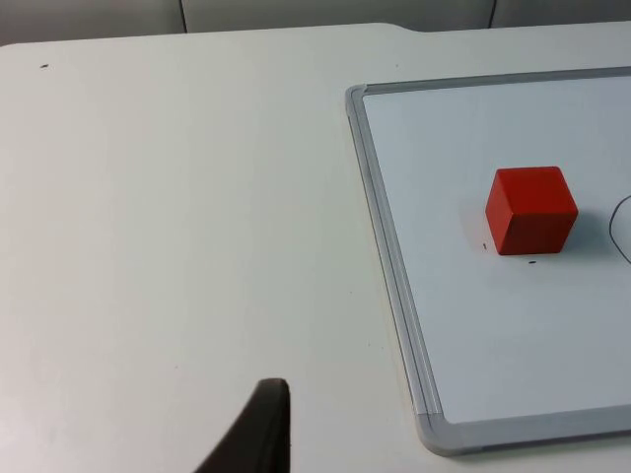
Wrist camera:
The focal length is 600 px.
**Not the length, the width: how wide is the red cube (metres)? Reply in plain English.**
To grasp the red cube, the gripper must open about 0.072 m.

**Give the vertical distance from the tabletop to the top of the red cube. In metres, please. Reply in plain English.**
Measured up from the tabletop, the highest point of the red cube is at 0.061 m.

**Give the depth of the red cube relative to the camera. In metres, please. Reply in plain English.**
The distance between the lens and the red cube is 0.444 m.

